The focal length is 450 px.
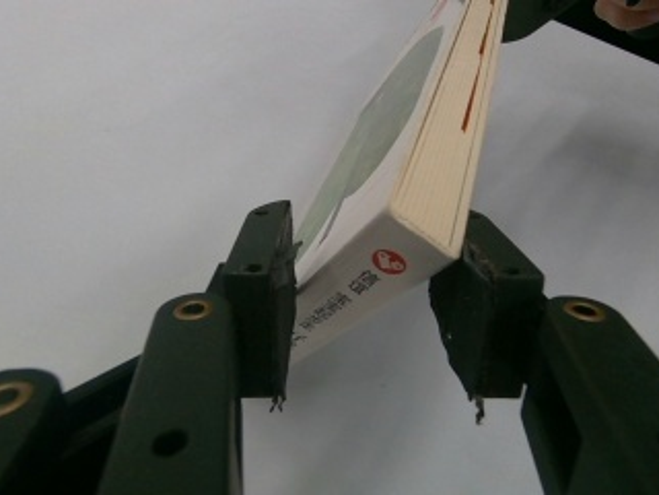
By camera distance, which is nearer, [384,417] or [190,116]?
[384,417]

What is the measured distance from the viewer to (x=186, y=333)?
0.232ft

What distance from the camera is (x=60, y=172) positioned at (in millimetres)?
235

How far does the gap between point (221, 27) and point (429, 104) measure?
288mm

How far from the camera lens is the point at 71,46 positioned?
300 millimetres

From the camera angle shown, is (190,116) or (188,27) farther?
(188,27)

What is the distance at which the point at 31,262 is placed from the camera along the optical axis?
0.662 feet

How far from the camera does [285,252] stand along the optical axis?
96 millimetres

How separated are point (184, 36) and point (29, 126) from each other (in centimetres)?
12.8

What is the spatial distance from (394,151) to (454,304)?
0.036 meters

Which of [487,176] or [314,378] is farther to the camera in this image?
[487,176]

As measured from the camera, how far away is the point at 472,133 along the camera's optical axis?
101mm

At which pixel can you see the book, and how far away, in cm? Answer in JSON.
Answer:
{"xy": [414, 155], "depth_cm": 9.0}

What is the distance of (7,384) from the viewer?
6.0 centimetres

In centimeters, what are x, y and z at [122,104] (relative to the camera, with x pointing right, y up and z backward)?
(-12.6, 8.7, -27.2)

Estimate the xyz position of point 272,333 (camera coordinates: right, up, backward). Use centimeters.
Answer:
(-1.0, -1.6, -8.3)

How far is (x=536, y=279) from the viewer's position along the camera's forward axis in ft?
0.252

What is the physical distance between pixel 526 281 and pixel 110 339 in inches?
6.62
